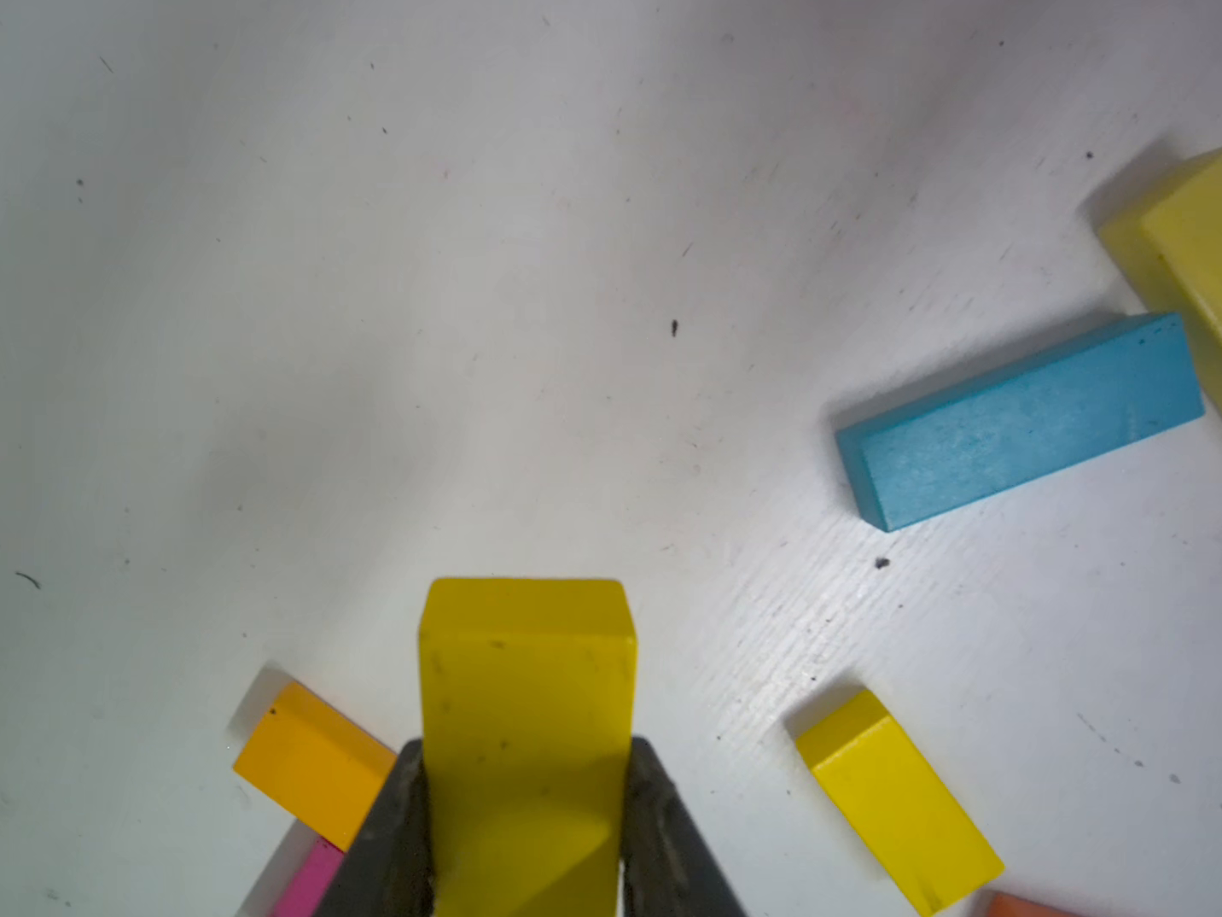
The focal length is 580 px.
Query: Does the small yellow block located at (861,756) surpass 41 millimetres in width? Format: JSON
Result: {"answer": false}
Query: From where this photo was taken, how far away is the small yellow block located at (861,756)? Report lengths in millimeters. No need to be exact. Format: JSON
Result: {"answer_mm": 177}
